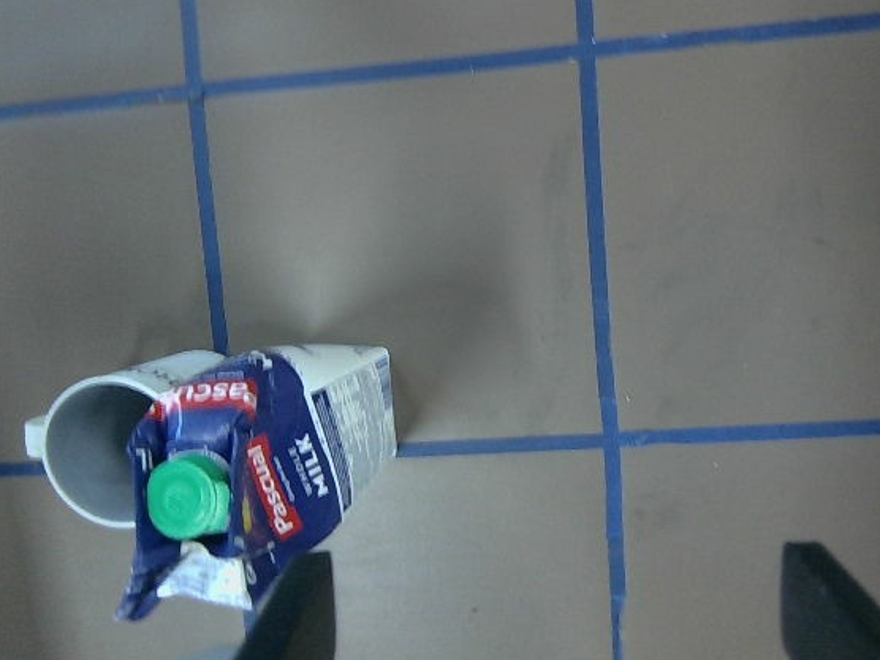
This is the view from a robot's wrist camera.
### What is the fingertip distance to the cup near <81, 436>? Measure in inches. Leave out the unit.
14.0

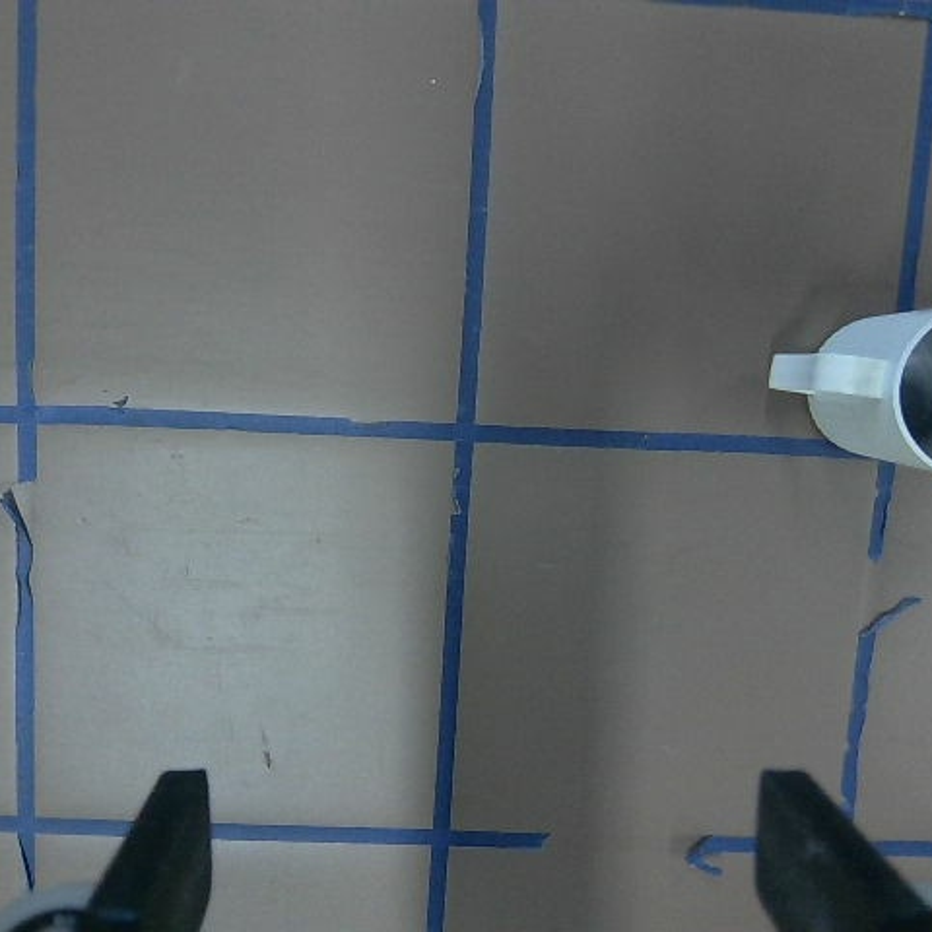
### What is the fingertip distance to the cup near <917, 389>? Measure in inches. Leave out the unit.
17.7

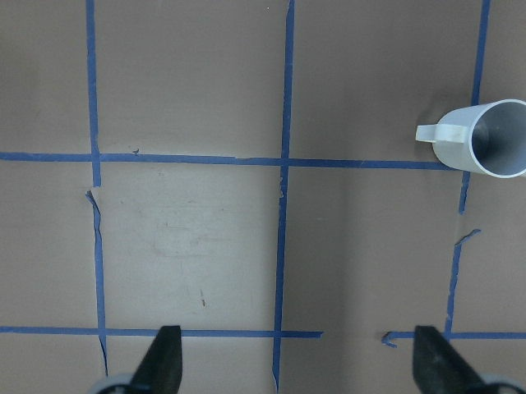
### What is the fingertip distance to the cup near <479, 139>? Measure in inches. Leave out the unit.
17.4

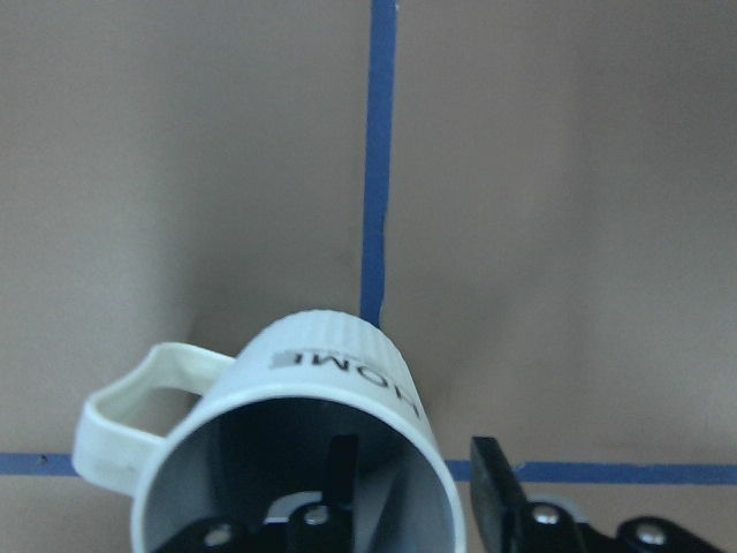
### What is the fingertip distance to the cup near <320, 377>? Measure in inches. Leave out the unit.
1.6

